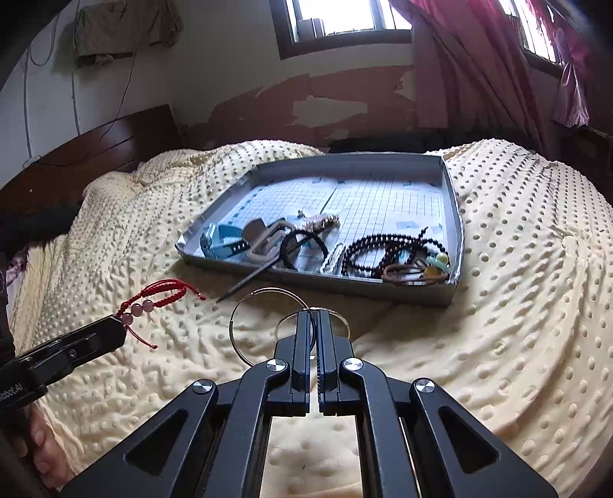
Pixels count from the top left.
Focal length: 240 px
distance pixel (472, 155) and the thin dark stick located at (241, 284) Roughly 44.2 cm.
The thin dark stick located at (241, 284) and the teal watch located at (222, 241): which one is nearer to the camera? The thin dark stick.
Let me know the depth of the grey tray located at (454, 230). Roughly 20.4 cm.
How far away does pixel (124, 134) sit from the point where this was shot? Roughly 91.5 cm.
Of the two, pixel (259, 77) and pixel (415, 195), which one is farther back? Pixel (259, 77).
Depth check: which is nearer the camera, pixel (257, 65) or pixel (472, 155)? Pixel (472, 155).
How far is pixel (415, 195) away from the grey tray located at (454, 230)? Roughly 10.2 cm.
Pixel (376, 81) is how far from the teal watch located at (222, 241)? Roughly 101.0 cm.
